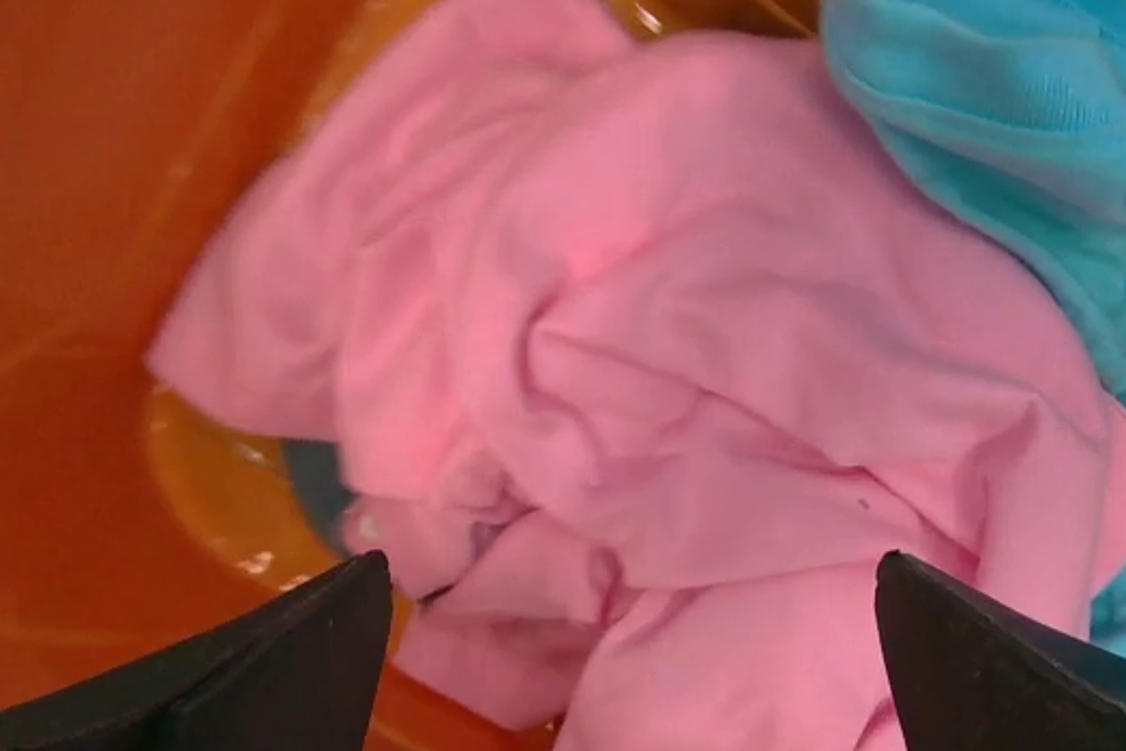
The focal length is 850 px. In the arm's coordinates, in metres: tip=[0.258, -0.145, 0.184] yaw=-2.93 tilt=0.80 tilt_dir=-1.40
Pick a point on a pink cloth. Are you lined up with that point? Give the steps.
Pink cloth: pixel (648, 359)
Spot straight below the gripper: (623, 520)
Gap right in the picture ≈ 0.006 m
Gap up in the picture ≈ 0.042 m
Picture right, in the arm's axes = (cos(yaw), sin(yaw)) = (cos(-2.93), sin(-2.93)) = (-0.978, -0.210)
Picture up, in the arm's axes = (-sin(yaw), cos(yaw)) = (0.210, -0.978)
Move = gap right * picture right + gap up * picture up = 0.006 * (-0.978, -0.210) + 0.042 * (0.210, -0.978) = (0.003, -0.042) m
Goal = tip + move = (0.258, -0.145) + (0.003, -0.042) = (0.261, -0.187) m
Distance to move = sqrt(0.003^2 + (-0.042)^2) = 0.042 m
Lined up (within 0.02 m)? 0.042 >= 0.02, so no
